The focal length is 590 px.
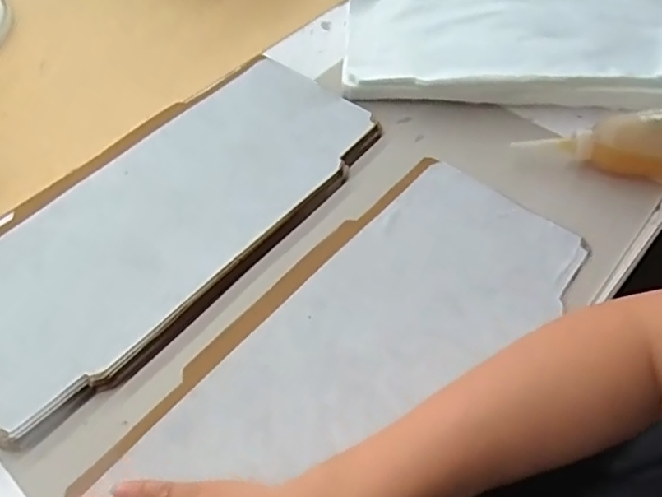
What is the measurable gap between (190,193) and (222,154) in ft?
0.184

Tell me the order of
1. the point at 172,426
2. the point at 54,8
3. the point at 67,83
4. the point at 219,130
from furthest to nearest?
1. the point at 54,8
2. the point at 67,83
3. the point at 219,130
4. the point at 172,426

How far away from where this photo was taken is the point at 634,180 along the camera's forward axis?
56.5 centimetres

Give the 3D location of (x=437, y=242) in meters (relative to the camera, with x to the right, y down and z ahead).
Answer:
(0.091, -0.006, 0.514)

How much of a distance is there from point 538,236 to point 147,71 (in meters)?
0.455

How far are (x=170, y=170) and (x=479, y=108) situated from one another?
12.78 inches

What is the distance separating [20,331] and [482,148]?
45.4 cm

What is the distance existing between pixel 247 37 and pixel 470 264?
40.7cm

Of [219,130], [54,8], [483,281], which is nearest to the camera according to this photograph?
[483,281]

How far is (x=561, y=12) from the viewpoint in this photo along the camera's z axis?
0.648 m

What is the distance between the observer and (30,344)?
1.504ft

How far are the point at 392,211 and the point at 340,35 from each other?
25.5 centimetres

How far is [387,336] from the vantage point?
46.5 cm

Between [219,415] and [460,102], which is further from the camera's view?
[460,102]

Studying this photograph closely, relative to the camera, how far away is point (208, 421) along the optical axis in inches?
17.02

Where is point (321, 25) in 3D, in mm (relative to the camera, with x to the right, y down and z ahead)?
(-11, -270, 700)

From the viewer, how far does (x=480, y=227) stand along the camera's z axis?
0.526m

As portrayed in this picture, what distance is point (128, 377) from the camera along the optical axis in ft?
1.489

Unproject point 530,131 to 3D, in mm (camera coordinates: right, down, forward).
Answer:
(206, -122, 613)

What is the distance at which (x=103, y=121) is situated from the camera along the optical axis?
626 mm

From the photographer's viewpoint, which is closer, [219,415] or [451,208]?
[219,415]

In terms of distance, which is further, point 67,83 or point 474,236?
point 67,83

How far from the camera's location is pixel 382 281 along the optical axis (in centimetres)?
48.9
